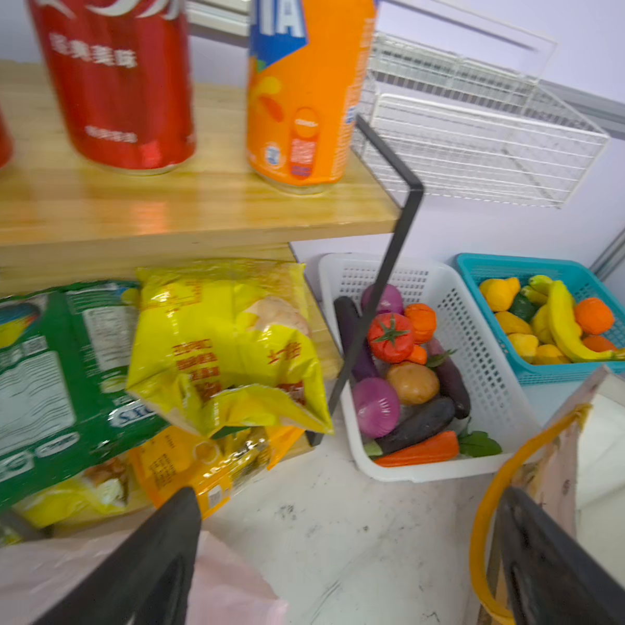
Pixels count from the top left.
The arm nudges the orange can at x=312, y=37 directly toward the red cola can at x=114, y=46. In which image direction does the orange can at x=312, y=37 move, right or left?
Left.
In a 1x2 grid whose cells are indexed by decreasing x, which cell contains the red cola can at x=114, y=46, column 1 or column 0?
Column 1.
